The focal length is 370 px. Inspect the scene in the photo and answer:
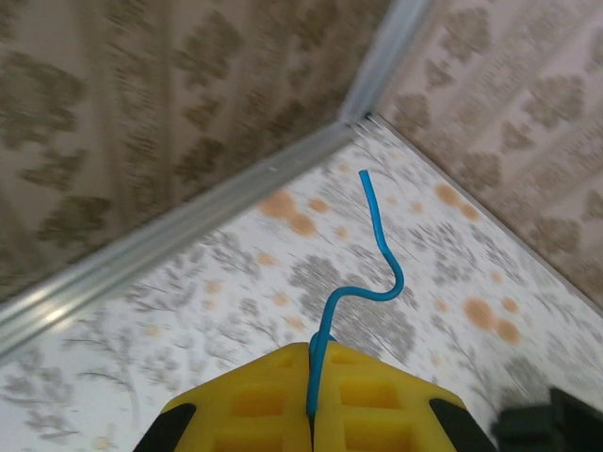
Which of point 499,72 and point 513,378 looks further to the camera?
point 499,72

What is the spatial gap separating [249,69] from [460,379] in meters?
0.391

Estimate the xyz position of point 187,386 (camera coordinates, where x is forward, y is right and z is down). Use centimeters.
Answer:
(31.2, -10.0, 13.7)

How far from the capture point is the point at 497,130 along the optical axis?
0.514m

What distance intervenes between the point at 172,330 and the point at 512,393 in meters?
0.366

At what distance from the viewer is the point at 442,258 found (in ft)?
1.552

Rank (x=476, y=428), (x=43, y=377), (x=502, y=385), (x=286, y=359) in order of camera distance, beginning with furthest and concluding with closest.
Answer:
(x=502, y=385) > (x=43, y=377) > (x=286, y=359) > (x=476, y=428)

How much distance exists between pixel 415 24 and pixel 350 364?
21.12 inches

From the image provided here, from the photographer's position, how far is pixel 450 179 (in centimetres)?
57.0

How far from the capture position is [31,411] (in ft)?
0.894

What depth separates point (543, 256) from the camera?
1.839 feet

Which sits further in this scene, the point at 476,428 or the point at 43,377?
the point at 43,377

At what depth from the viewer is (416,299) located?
16.87 inches

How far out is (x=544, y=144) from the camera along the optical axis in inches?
19.05

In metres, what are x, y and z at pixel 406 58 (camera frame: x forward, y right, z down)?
(0.548, 0.153, -0.252)

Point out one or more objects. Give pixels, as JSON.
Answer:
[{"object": "thin blue cable", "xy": [399, 280]}]

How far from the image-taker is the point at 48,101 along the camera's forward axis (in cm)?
23.5

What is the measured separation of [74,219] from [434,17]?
1.648 ft
